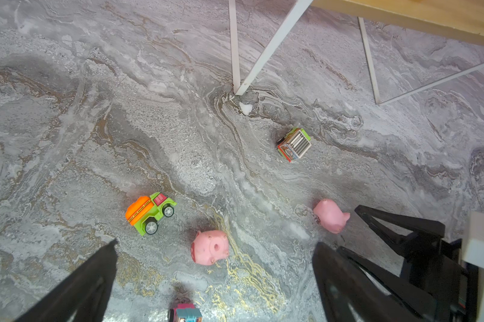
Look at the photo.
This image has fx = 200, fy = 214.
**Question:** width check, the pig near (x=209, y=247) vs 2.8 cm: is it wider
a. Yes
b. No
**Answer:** a

